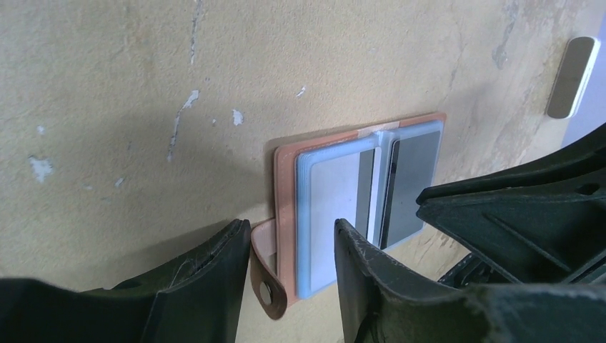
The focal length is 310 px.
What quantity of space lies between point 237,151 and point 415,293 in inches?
3.98

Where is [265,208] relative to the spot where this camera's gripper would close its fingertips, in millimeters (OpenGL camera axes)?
(-15, 7, -14)

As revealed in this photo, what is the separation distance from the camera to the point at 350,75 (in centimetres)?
17.2

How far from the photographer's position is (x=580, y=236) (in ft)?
0.521

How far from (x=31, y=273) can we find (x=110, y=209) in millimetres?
32

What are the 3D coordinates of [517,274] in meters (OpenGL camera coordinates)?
(0.122, -0.058, -0.177)

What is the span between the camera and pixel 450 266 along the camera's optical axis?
371mm

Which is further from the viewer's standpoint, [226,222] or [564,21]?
[564,21]

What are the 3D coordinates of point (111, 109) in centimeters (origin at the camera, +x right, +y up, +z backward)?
(-6.8, 2.3, -10.6)

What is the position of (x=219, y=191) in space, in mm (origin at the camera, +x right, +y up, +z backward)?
(-41, -8, -142)

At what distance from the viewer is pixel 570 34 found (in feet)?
1.280

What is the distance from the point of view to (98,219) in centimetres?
11.3

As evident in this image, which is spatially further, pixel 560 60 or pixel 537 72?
pixel 560 60

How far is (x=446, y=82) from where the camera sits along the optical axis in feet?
0.778

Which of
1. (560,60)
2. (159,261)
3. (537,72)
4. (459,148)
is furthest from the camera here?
(560,60)

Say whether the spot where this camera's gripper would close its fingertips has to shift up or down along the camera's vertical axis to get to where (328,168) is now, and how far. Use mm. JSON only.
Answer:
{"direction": "up", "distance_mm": 28}

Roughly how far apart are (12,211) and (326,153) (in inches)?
5.08

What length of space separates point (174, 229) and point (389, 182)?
0.140m

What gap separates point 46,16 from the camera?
8.9 centimetres

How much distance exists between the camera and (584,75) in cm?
38.8

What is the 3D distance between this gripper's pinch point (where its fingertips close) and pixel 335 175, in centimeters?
4.5

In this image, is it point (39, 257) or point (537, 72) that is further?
point (537, 72)

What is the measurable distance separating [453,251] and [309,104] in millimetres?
296

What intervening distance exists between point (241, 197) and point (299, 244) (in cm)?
4.8

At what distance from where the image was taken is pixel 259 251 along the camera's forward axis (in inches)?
6.59

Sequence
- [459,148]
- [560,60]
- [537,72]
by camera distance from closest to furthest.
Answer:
[459,148] → [537,72] → [560,60]

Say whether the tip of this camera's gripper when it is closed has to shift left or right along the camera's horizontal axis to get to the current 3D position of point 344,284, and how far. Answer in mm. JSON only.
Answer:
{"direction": "right", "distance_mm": 21}
